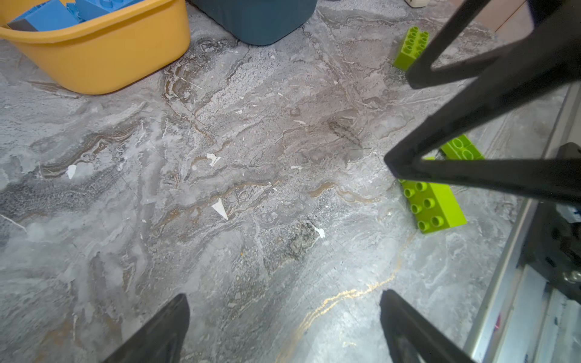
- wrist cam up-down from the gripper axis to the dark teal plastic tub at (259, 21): Up by 14.1 cm.
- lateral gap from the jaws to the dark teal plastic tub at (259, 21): Left by 2.6 cm.
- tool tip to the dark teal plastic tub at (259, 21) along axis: 22.5 cm.
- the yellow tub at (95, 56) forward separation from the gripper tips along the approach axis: 13.9 cm.
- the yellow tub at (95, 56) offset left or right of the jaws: Left by 15.6 cm.
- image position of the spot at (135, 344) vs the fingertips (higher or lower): Lower.
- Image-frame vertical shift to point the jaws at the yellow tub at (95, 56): Up.
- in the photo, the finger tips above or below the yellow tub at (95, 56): Below.
